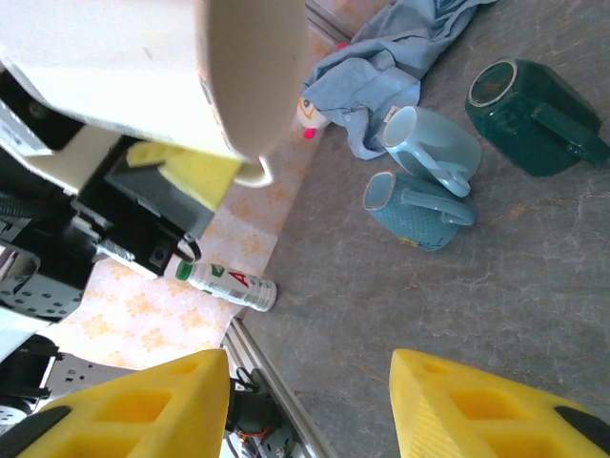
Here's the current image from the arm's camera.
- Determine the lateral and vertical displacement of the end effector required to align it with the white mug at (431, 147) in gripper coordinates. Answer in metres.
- It's 0.142 m to the right and 0.034 m down in the gripper's frame.
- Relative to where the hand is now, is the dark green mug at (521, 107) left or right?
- I'd say right.
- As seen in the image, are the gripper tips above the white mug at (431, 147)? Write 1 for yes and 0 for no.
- 0.
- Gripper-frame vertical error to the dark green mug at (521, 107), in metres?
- It's 0.025 m up in the gripper's frame.
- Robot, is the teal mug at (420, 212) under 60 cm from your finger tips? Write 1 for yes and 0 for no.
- 1
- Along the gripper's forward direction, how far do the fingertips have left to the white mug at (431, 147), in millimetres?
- 359 mm along the approach axis.
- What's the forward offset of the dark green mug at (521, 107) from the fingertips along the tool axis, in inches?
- Something like 10.4 in.
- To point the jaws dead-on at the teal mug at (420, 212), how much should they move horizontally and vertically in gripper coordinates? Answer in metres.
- The in-plane displacement from the gripper axis to the teal mug at (420, 212) amounts to 0.127 m to the right and 0.099 m down.
